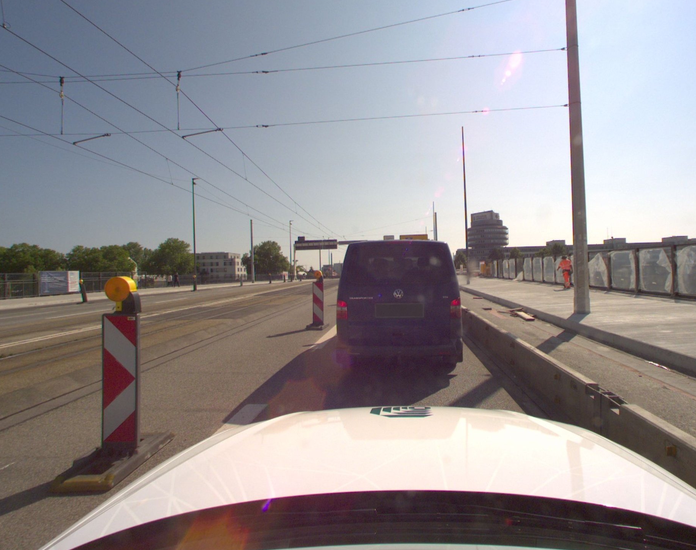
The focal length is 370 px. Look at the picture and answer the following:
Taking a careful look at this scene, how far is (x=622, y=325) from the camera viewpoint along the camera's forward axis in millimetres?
7412

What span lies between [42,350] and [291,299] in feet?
33.9

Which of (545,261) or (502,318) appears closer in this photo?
(502,318)

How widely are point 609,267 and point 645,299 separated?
14.5 ft

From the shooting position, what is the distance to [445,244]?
5201 mm

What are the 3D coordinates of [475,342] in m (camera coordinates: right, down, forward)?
(2.56, 1.33, 7.12)

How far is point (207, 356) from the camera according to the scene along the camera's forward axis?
7024 millimetres

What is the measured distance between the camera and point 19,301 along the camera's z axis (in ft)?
91.8

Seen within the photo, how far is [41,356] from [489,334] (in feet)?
24.8

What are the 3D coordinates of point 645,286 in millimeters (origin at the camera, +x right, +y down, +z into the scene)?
(11692, 464, 13162)

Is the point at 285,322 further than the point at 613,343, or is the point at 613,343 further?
the point at 285,322

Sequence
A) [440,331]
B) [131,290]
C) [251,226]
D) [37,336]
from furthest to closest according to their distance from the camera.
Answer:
[251,226] → [131,290] → [37,336] → [440,331]

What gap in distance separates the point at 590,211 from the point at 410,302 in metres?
7.52

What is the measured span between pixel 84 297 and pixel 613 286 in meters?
35.3

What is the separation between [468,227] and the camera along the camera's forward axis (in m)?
27.5

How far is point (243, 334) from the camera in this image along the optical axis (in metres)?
9.18

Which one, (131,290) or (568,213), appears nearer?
(568,213)

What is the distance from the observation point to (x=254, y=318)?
11577mm

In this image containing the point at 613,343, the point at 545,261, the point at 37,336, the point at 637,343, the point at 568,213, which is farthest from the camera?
the point at 545,261

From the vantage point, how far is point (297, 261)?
80.9m

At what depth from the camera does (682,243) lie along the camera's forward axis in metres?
11.1

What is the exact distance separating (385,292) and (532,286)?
61.0 ft

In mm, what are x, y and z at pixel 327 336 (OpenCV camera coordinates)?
(-416, 1369, 8511)
